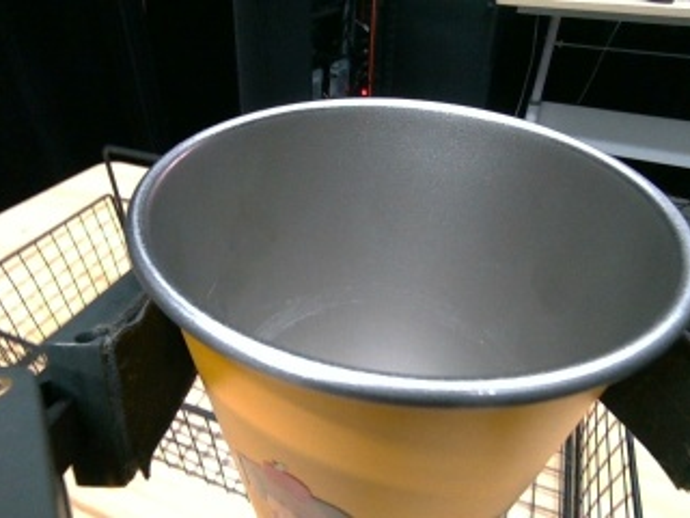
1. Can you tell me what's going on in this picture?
A large metal cup with a yellow-orange outside is held between two black gripper fingers above a wire basket on a light wooden surface.
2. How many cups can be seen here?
Just one
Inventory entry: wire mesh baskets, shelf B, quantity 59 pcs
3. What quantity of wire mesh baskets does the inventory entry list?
The entry lists 59 pcs of wire mesh baskets.
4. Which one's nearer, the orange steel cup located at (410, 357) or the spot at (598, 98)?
the orange steel cup located at (410, 357)
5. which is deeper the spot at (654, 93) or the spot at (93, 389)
the spot at (654, 93)
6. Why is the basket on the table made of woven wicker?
It isn't wicker; the basket is made of dark wire mesh.
